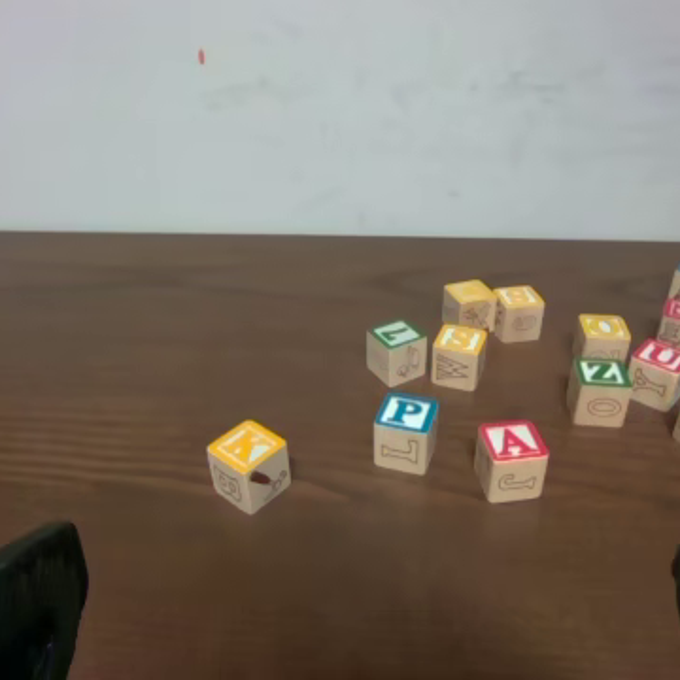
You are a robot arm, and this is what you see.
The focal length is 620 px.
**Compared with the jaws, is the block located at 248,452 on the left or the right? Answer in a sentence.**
The side of the gripper that the block located at 248,452 is on is the left.

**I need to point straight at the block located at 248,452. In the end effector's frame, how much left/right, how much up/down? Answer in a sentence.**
The alignment correction needed for the block located at 248,452 in the end effector's frame is 2.5 inches to the left and 4.5 inches down.

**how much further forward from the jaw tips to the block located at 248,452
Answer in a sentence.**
Counting only the direction the gripper points, the block located at 248,452 is ahead of the jaw tips by 7.2 inches.

